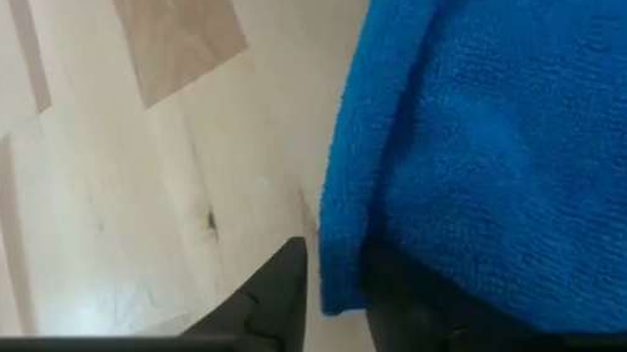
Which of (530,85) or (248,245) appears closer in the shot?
(530,85)

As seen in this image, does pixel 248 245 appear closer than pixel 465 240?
No

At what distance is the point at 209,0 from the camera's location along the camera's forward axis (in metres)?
0.145

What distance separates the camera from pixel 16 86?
6.87 inches

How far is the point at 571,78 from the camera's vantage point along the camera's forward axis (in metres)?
0.103

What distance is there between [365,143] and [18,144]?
15.6 cm

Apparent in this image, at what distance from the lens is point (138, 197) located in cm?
14.6

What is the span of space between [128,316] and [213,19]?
11.0cm

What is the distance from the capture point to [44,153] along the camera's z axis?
0.540ft

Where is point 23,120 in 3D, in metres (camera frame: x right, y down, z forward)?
(-0.127, -0.024, 0.171)

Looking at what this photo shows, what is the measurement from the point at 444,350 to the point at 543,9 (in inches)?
3.57

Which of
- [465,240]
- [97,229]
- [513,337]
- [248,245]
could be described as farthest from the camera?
[97,229]

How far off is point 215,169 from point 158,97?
3.8cm

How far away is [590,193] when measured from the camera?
10.0 cm

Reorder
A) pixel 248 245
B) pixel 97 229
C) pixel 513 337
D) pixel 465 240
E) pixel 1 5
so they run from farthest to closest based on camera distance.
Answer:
pixel 1 5 > pixel 97 229 > pixel 248 245 > pixel 465 240 > pixel 513 337

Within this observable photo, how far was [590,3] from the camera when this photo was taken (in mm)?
103

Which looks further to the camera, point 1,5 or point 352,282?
point 1,5

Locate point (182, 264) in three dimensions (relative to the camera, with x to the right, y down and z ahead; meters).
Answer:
(-0.045, 0.030, 0.137)

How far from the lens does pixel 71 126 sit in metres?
0.161

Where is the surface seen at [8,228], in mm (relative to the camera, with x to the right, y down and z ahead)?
(-131, 22, 167)

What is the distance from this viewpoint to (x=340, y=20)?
0.128 meters

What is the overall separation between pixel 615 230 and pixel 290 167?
0.085 metres

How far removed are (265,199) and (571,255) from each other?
0.083m
